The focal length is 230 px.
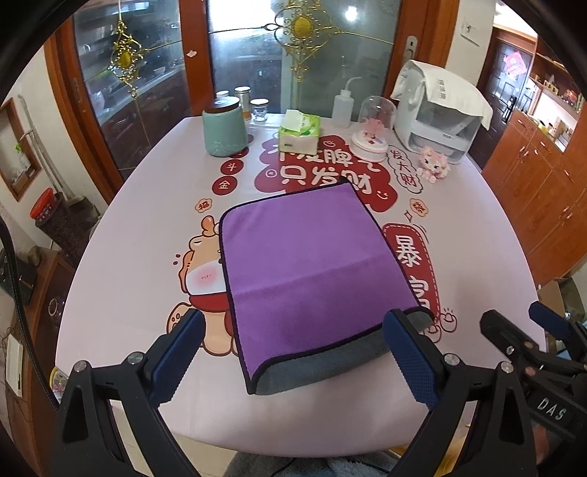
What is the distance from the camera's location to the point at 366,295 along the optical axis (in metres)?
0.338

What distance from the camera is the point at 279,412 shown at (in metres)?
0.241

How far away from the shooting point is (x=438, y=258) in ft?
1.275

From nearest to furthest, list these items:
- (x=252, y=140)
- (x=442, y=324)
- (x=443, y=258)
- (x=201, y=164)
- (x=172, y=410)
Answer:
1. (x=172, y=410)
2. (x=442, y=324)
3. (x=443, y=258)
4. (x=201, y=164)
5. (x=252, y=140)

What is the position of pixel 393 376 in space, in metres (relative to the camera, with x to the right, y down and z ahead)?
(0.149, 0.188, 0.270)

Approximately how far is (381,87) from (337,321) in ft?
2.549

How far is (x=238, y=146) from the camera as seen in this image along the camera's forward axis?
518 millimetres

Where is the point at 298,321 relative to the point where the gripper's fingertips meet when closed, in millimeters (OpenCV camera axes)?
(9, 70, 181)

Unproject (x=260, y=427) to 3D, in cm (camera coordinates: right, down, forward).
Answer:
(-4.2, 23.5, 22.7)

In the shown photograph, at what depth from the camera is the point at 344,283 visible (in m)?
0.349

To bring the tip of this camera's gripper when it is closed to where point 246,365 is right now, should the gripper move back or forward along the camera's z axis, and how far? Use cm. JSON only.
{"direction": "forward", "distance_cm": 14.3}

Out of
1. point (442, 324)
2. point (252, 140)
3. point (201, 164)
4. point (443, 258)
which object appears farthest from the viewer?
point (252, 140)

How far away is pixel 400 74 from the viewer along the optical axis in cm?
50.2

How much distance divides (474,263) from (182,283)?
59.1 cm

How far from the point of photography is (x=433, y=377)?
5.9 cm

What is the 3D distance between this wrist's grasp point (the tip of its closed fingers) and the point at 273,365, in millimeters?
173

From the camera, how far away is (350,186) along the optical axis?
1.556 ft

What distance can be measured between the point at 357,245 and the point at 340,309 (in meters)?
0.125

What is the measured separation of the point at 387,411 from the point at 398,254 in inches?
10.83

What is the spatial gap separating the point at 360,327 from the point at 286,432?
0.187 meters

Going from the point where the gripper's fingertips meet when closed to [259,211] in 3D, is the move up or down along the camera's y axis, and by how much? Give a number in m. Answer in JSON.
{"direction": "up", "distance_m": 0.106}

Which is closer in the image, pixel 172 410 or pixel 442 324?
pixel 172 410

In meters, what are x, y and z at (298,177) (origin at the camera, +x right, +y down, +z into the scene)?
(0.015, -0.160, 0.492)

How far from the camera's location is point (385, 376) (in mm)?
270

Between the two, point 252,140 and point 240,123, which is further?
point 252,140

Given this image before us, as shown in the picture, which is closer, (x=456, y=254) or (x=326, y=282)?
(x=326, y=282)

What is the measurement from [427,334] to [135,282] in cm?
51.0
